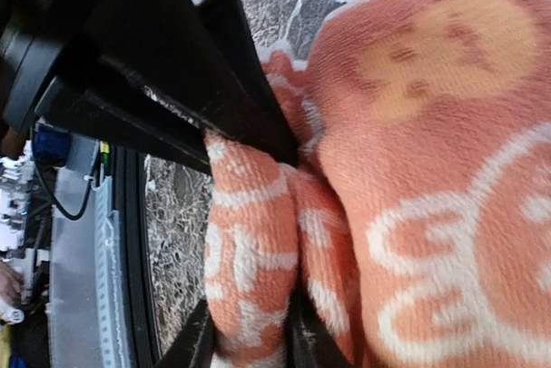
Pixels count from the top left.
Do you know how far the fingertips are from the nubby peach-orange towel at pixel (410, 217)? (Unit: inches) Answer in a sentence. The nubby peach-orange towel is located 2.3 in from the end effector's fingertips.
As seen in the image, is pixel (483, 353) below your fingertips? Yes.
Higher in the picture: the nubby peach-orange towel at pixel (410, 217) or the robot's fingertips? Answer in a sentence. The nubby peach-orange towel at pixel (410, 217) is higher in the picture.
